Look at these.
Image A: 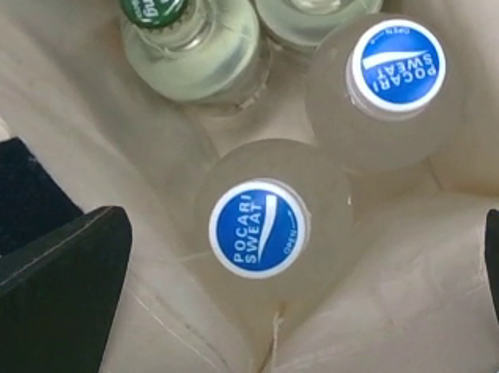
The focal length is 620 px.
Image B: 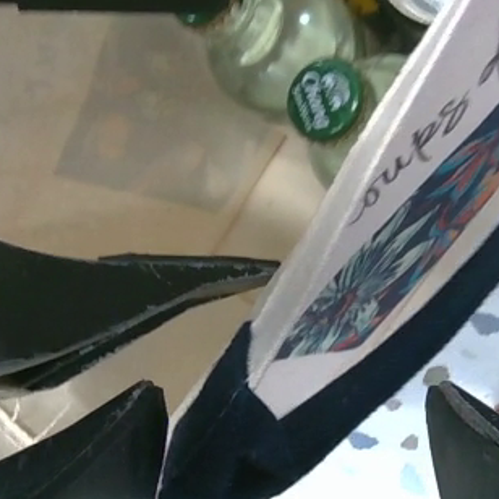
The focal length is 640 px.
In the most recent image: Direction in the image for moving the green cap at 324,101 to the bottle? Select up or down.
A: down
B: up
B

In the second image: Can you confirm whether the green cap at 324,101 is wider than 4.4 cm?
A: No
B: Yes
A

